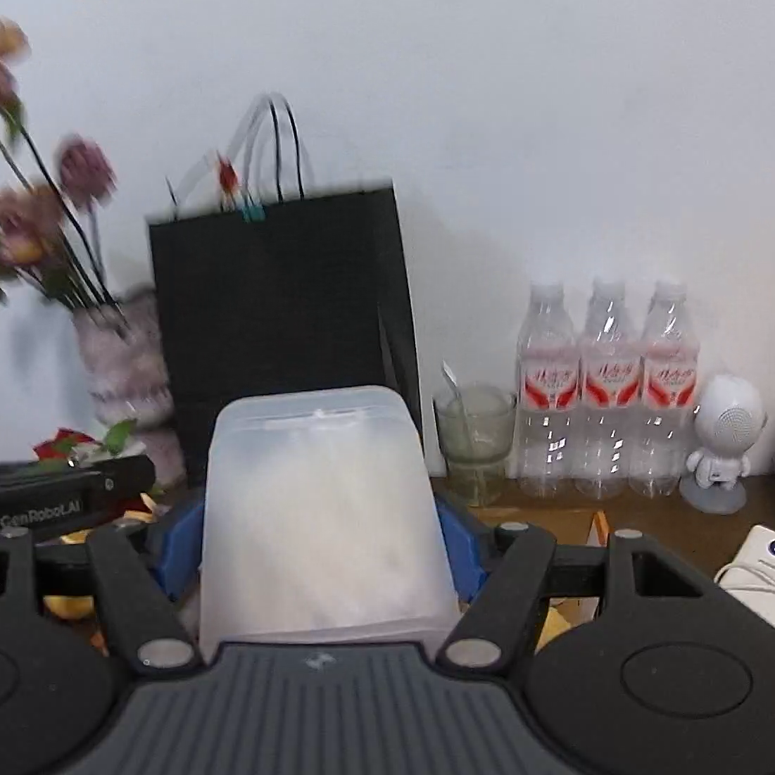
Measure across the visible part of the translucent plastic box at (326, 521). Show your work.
True size: about 5.2 cm
Edge pixels: (204, 524), (438, 519)
Size in pixels = sqrt((438 - 204)^2 + (524 - 519)^2) = 234 px
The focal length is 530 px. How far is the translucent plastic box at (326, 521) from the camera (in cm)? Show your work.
Depth = focal length * true size / size in pixels = 530 * 5.2 / 234 = 11.8 cm
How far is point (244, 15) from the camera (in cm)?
48.6
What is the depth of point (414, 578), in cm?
10.2
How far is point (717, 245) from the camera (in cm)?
39.7
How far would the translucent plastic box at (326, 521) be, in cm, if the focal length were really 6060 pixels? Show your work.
Depth = focal length * true size / size in pixels = 6060 * 5.2 / 234 = 134.7 cm
